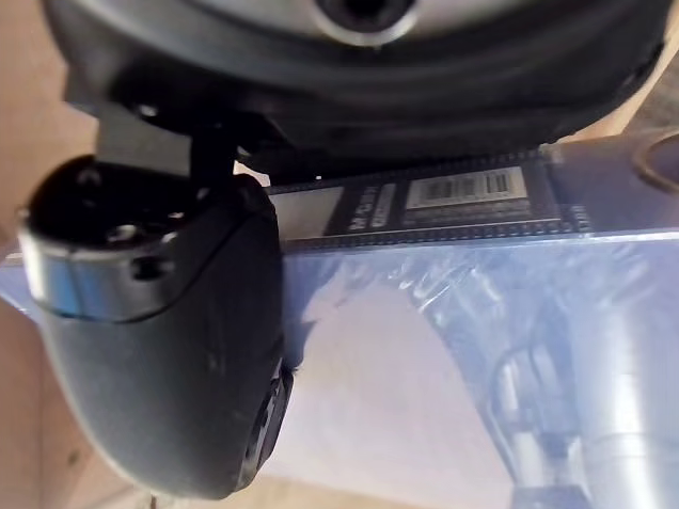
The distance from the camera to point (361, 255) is 6 centimetres.
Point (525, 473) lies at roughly 9 centimetres from the camera.
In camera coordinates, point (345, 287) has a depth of 7 centimetres.
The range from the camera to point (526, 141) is 7 centimetres.
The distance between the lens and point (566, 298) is 6 centimetres.
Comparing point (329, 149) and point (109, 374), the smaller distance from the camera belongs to point (109, 374).
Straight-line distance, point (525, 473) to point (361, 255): 9 centimetres.
